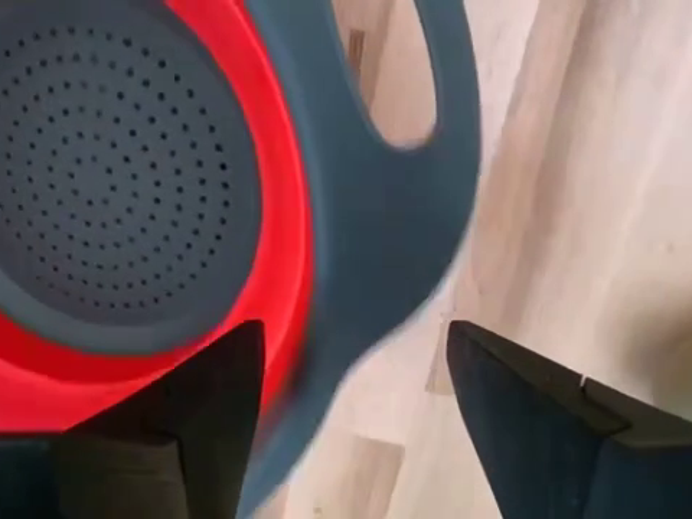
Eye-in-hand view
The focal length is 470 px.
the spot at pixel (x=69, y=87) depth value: 15.2 cm
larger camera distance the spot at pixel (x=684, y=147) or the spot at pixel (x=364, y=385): the spot at pixel (x=364, y=385)
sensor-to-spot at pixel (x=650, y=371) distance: 18.0 cm
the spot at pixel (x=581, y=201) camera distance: 16.1 cm
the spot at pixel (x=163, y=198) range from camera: 16.1 cm
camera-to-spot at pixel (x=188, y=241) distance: 16.6 cm
